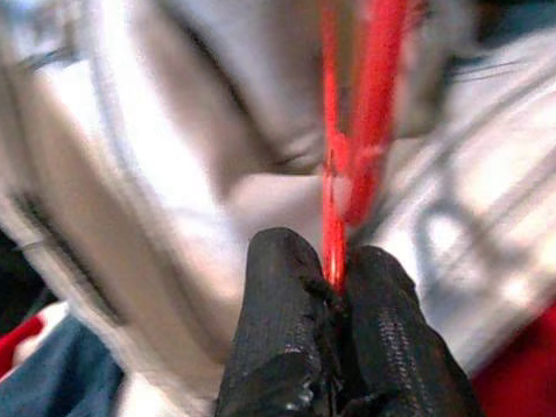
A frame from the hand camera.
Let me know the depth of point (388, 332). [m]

0.065m

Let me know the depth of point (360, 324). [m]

0.069m

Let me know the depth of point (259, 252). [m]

0.084m

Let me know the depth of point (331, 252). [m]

0.089m

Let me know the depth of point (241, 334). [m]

0.067m

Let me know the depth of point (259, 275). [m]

0.076m

